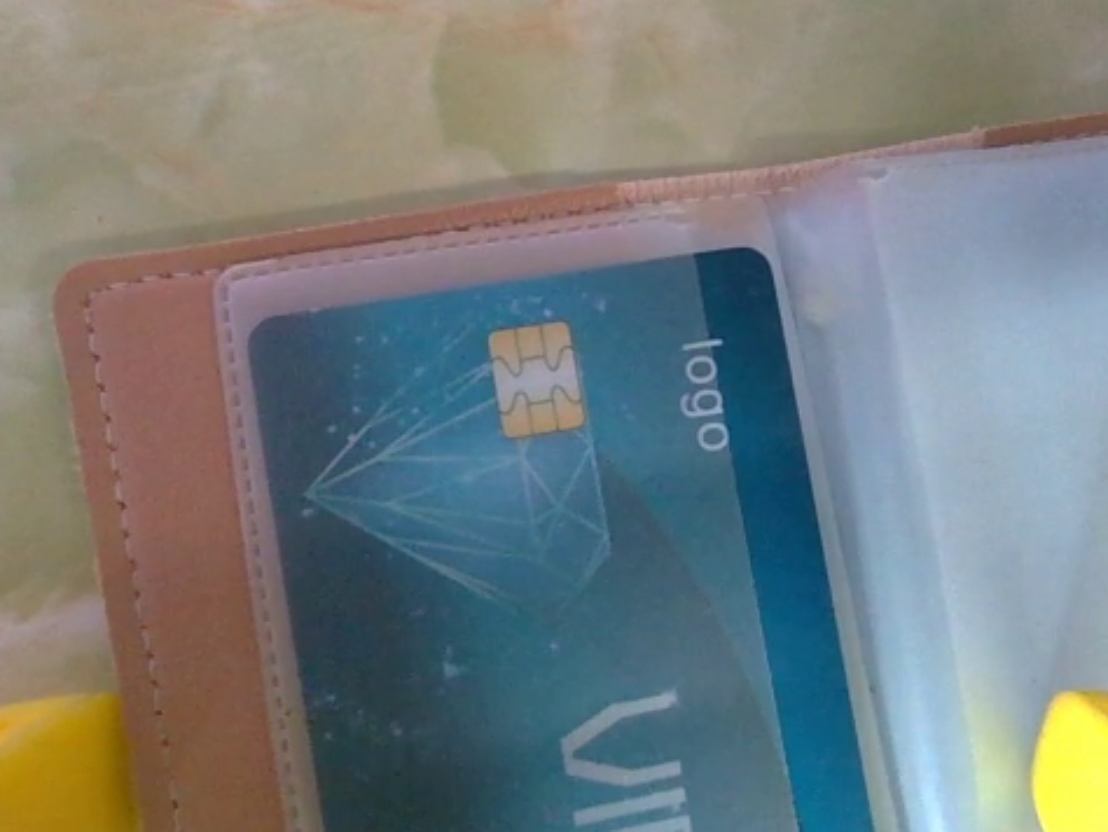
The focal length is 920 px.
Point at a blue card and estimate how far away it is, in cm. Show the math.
Pixel: (580, 718)
Opposite edges: (300, 678), (828, 592)
Size in pixels = sqrt((828 - 300)^2 + (678 - 592)^2) = 535 px
Physical size: about 5.4 cm
Distance from the camera = focal length * physical size / size in pixels = 920 * 5.4 / 535 = 9.3 cm
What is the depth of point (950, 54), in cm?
11.3
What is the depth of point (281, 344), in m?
0.091
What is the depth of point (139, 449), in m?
0.092
